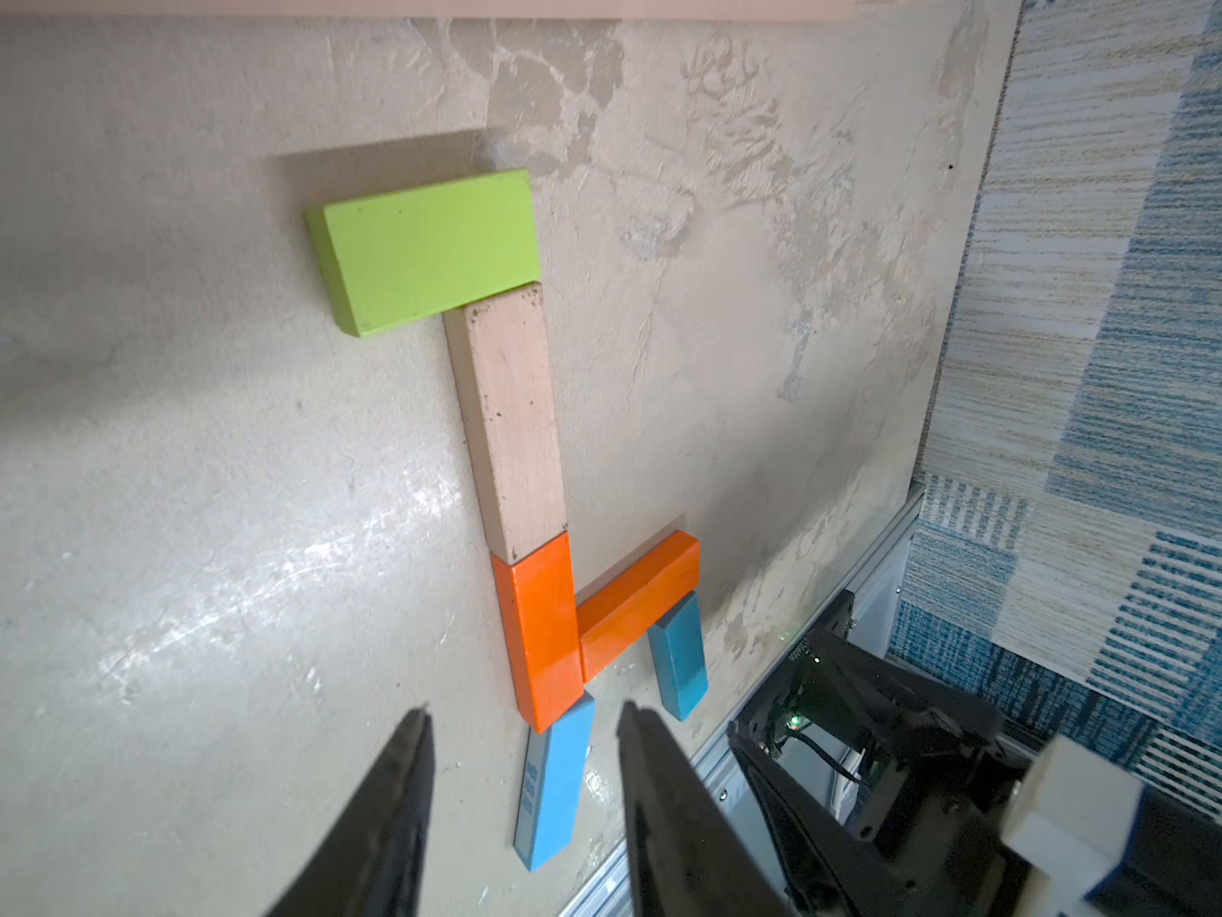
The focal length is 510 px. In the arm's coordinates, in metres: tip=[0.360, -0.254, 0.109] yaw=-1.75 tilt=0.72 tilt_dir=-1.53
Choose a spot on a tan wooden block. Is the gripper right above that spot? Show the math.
Tan wooden block: pixel (496, 329)
Going straight down, the gripper lands at: (364, 556)
Error right in the image ≈ 0.041 m
Error up in the image ≈ 0.061 m
Image right, in the arm's axes = (cos(yaw), sin(yaw)) = (cos(-1.75), sin(-1.75)) = (-0.178, -0.984)
Image up, in the arm's axes = (-sin(yaw), cos(yaw)) = (0.984, -0.178)
Move = error right × image right + error up × image up = 0.041 × (-0.178, -0.984) + 0.061 × (0.984, -0.178) = (0.053, -0.051) m
Goal = tip + move = (0.360, -0.254) + (0.053, -0.051) = (0.413, -0.305) m
Length of the move = √(0.053² + (-0.051)²) = 0.074 m
Lined up (within 0.02 m)? 0.074 ≥ 0.02, so no
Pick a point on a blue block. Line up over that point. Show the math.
Blue block: pixel (557, 746)
Going straight down, the gripper lands at: (364, 556)
Error right in the image ≈ 0.075 m
Error up in the image ≈ -0.118 m
Image right, in the arm's axes = (cos(yaw), sin(yaw)) = (cos(-1.75), sin(-1.75)) = (-0.178, -0.984)
Image up, in the arm's axes = (-sin(yaw), cos(yaw)) = (0.984, -0.178)
Move = error right × image right + error up × image up = 0.075 × (-0.178, -0.984) + (-0.118) × (0.984, -0.178) = (-0.129, -0.053) m
Goal = tip + move = (0.360, -0.254) + (-0.129, -0.053) = (0.231, -0.307) m
Length of the move = √((-0.129)² + (-0.053)²) = 0.139 m
Lined up before moving (within 0.02 m)? 0.139 ≥ 0.02, so no
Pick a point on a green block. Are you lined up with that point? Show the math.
Green block: pixel (420, 250)
Going straight down, the gripper lands at: (364, 556)
Error right in the image ≈ 0.017 m
Error up in the image ≈ 0.081 m
Image right, in the arm's axes = (cos(yaw), sin(yaw)) = (cos(-1.75), sin(-1.75)) = (-0.178, -0.984)
Image up, in the arm's axes = (-sin(yaw), cos(yaw)) = (0.984, -0.178)
Move = error right × image right + error up × image up = 0.017 × (-0.178, -0.984) + 0.081 × (0.984, -0.178) = (0.077, -0.031) m
Goal = tip + move = (0.360, -0.254) + (0.077, -0.031) = (0.437, -0.285) m
Length of the move = √(0.077² + (-0.031)²) = 0.083 m
Lined up (within 0.02 m)? 0.083 ≥ 0.02, so no
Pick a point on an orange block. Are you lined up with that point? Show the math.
Orange block: pixel (654, 584)
Going straight down, the gripper lands at: (364, 556)
Error right in the image ≈ 0.135 m
Error up in the image ≈ -0.061 m
Image right, in the arm's axes = (cos(yaw), sin(yaw)) = (cos(-1.75), sin(-1.75)) = (-0.178, -0.984)
Image up, in the arm's axes = (-sin(yaw), cos(yaw)) = (0.984, -0.178)
Move = error right × image right + error up × image up = 0.135 × (-0.178, -0.984) + (-0.061) × (0.984, -0.178) = (-0.084, -0.122) m
Goal = tip + move = (0.360, -0.254) + (-0.084, -0.122) = (0.276, -0.376) m
Length of the move = √((-0.084)² + (-0.122)²) = 0.148 m
Lined up (within 0.02 m)? 0.148 ≥ 0.02, so no
